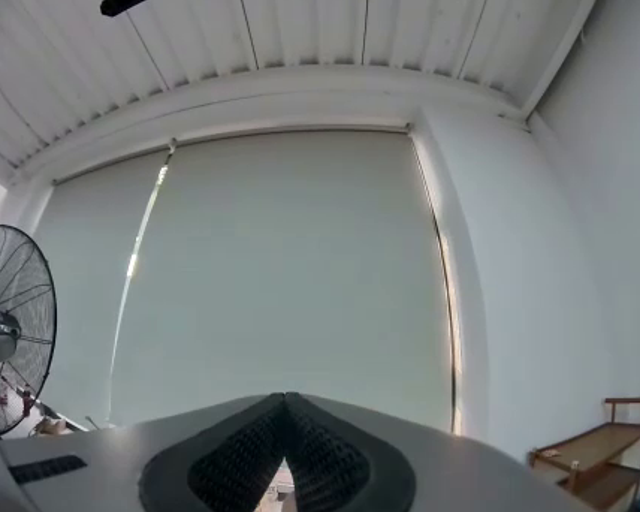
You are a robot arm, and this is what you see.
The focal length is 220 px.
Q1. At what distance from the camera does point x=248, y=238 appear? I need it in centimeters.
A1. 114.5 cm

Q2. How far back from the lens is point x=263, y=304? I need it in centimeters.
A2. 100.6 cm

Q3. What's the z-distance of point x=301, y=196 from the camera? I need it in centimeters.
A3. 126.5 cm

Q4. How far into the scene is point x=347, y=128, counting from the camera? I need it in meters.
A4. 1.514 m

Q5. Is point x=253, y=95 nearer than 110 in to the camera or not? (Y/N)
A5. Y

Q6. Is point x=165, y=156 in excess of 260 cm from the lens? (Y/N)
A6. N

